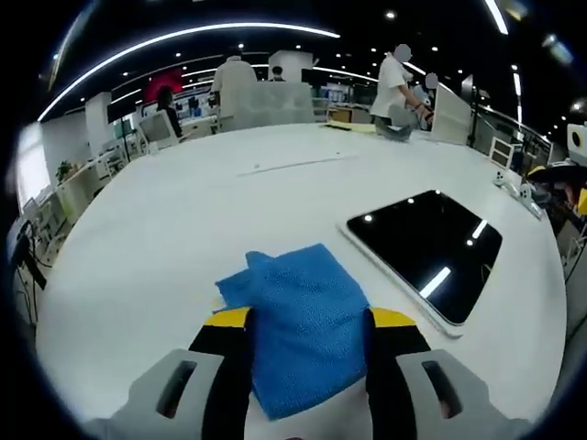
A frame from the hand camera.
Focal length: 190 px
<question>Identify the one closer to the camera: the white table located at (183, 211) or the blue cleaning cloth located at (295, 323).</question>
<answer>The blue cleaning cloth, by the look of it.</answer>
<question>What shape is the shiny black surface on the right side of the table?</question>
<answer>It is a rectangle with rounded corners.</answer>
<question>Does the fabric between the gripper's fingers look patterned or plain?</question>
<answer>plain, with a fine woven texture</answer>
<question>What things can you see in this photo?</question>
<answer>blue cloth, dark-screened device, white table, gripper fingers, people, ceiling lights</answer>
